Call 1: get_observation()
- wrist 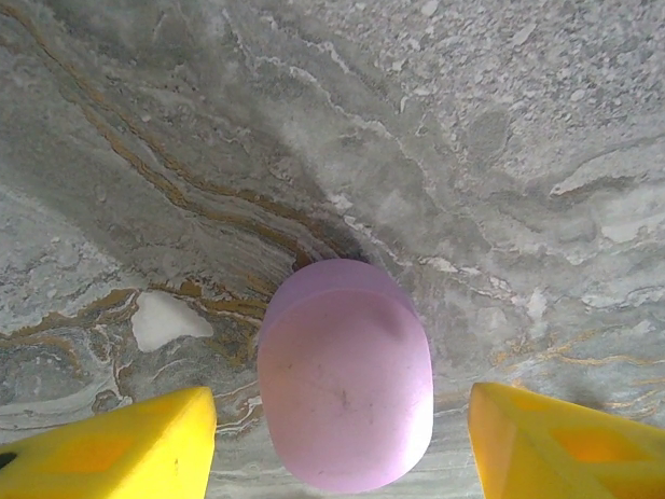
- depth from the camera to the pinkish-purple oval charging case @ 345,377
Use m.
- The z-distance from the camera to the pinkish-purple oval charging case @ 345,377 is 0.078 m.
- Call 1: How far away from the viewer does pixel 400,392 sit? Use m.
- The range from the camera to pixel 400,392 is 0.080 m.
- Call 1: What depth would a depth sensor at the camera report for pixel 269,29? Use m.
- The distance from the camera to pixel 269,29 comes out to 0.093 m.
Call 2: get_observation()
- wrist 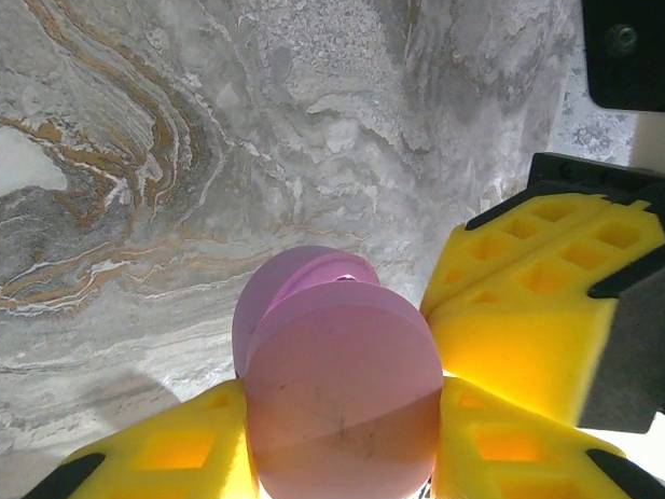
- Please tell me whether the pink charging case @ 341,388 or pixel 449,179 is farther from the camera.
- Between the pink charging case @ 341,388 and pixel 449,179, the one lying at greater depth is pixel 449,179.
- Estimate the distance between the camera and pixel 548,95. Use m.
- The z-distance from the camera to pixel 548,95 is 0.460 m.
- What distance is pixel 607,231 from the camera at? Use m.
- From the lens, pixel 607,231 is about 0.107 m away.
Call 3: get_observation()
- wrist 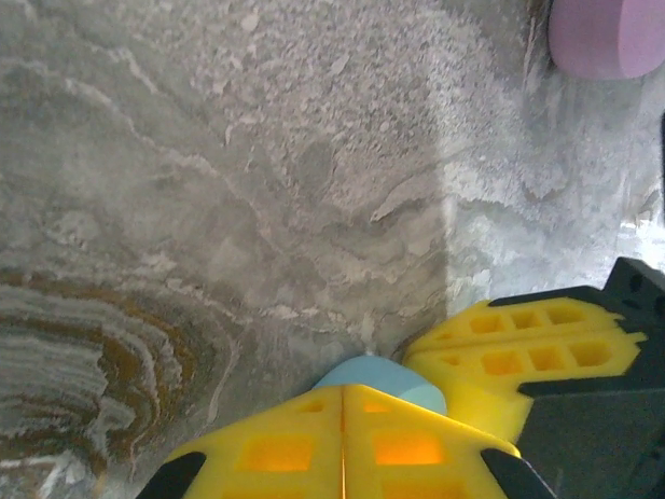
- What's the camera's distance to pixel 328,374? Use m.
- Looking through the camera, pixel 328,374 is about 0.117 m away.
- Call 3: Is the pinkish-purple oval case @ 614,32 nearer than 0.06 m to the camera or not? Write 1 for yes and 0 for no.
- 0
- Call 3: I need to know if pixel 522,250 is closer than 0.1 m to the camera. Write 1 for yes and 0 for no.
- 0
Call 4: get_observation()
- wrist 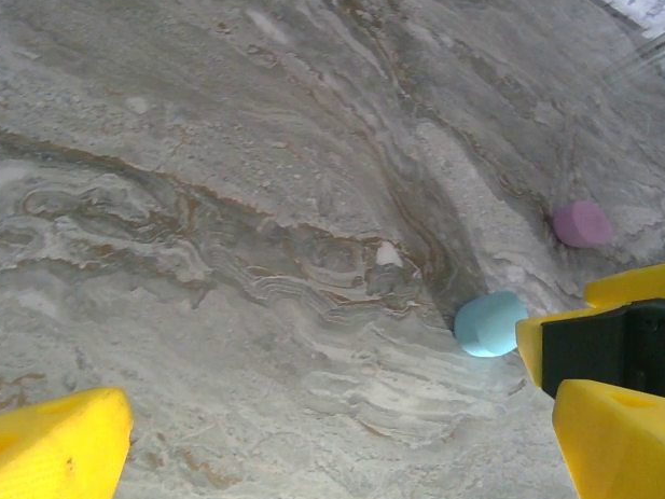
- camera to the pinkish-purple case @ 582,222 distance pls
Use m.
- The scene depth at the pinkish-purple case @ 582,222 is 0.383 m.
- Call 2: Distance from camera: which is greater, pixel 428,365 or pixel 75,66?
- Between pixel 428,365 and pixel 75,66, the one lying at greater depth is pixel 75,66.
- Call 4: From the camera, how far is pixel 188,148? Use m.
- The photo places pixel 188,148 at a depth of 0.242 m.
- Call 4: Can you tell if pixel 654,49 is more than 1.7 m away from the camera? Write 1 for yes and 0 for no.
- 0
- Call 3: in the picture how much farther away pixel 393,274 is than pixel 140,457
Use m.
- Along the depth axis, pixel 393,274 lies beyond pixel 140,457 by 0.038 m.
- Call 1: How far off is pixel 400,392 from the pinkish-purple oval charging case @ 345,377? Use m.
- A straight line from the pinkish-purple oval charging case @ 345,377 to pixel 400,392 would be 0.012 m long.
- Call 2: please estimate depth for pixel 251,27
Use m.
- The estimated depth of pixel 251,27 from the camera is 0.147 m.
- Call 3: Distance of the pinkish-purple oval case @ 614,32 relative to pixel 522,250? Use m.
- The distance of pixel 522,250 from the pinkish-purple oval case @ 614,32 is about 0.083 m.
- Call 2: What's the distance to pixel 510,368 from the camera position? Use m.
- The distance from the camera to pixel 510,368 comes out to 0.097 m.
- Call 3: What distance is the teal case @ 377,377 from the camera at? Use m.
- From the lens, the teal case @ 377,377 is about 0.109 m away.
